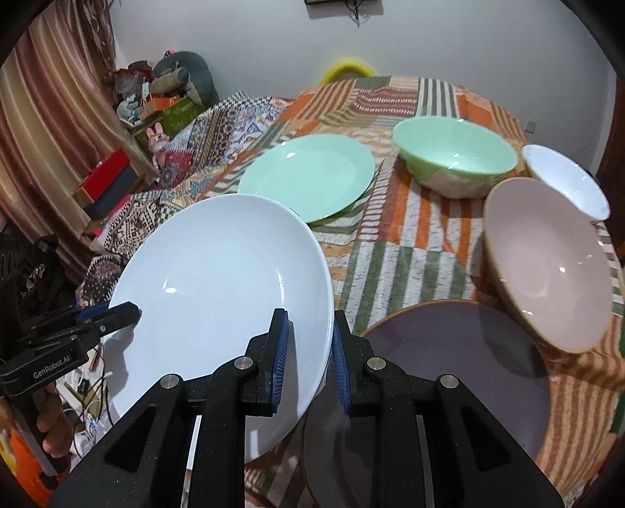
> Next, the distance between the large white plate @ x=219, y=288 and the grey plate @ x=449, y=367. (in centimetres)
16.4 cm
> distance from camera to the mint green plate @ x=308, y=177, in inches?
11.9 in
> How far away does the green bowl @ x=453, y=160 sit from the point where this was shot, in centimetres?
23.1 cm
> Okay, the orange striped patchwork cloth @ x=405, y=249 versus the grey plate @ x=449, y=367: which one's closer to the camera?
the grey plate
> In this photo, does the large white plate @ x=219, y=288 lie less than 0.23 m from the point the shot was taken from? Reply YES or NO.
YES
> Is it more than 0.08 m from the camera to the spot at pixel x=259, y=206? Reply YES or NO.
YES
